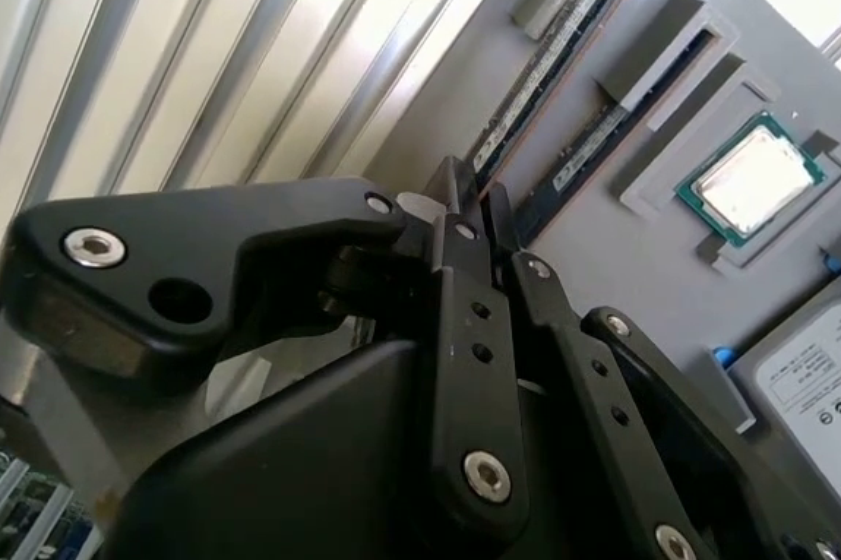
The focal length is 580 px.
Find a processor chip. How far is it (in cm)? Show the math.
Position in the image: (758, 171)
Endpoints: (706, 221), (794, 144)
Size in pixels = √((794 - 706)² + (221 - 144)²) = 117 px
Physical size ≈ 3.7 cm
Depth = focal length · physical size / size in pixels = 580 · 3.7 / 117 = 18.3 cm
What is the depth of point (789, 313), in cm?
23.4
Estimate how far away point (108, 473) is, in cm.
5.6
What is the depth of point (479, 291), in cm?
10.0
